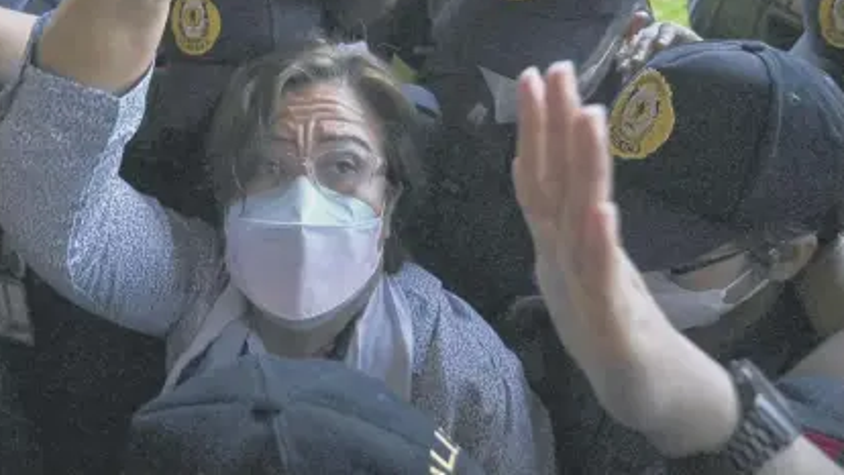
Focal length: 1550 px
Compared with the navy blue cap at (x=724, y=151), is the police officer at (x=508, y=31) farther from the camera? yep
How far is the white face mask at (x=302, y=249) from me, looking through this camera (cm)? 141.1 cm
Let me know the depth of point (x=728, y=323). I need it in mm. 1395 mm
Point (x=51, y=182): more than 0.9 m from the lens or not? yep
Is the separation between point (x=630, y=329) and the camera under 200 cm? yep
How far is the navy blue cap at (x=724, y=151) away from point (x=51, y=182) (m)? 0.575 m
